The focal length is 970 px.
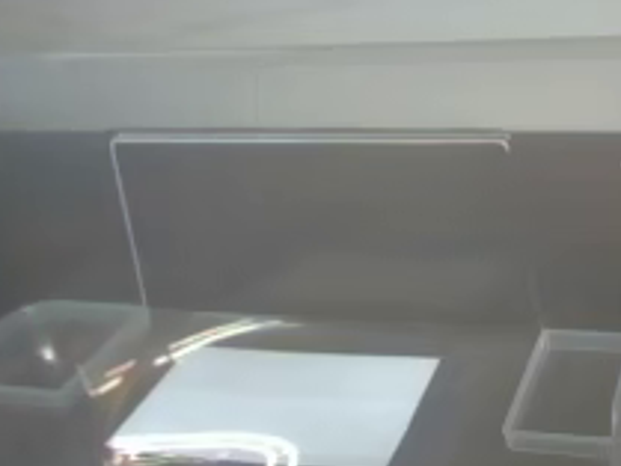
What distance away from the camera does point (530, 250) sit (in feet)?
1.334

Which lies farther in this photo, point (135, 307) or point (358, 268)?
point (135, 307)

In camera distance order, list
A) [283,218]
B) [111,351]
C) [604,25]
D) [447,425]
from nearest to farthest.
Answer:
[447,425] < [283,218] < [111,351] < [604,25]

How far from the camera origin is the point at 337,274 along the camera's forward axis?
0.460 metres

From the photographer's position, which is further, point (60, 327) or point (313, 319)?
point (60, 327)

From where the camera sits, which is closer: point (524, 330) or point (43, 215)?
point (524, 330)

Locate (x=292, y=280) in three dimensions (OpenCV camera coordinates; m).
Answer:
(-0.006, 0.023, 0.474)

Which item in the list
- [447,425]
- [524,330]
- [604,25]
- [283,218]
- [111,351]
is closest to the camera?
[447,425]

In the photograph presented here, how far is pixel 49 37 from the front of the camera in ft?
2.599

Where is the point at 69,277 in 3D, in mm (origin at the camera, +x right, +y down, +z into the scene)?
(-119, 23, 538)

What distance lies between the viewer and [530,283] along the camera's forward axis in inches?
16.30

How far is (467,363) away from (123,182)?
0.188m

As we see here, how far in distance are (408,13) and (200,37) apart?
0.539 feet

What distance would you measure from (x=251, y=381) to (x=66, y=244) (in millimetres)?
138

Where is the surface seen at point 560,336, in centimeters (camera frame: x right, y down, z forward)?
(11.0, 4.6, 41.4)

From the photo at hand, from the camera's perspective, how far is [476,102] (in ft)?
1.265

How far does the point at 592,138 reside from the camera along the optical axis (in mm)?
369

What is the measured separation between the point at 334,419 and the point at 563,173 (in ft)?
0.453

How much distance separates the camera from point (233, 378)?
0.450 m

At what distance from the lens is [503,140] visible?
0.388 meters

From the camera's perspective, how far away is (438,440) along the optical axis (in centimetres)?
37.8

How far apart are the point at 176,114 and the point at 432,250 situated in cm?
13.0

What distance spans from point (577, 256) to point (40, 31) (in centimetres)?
52.8
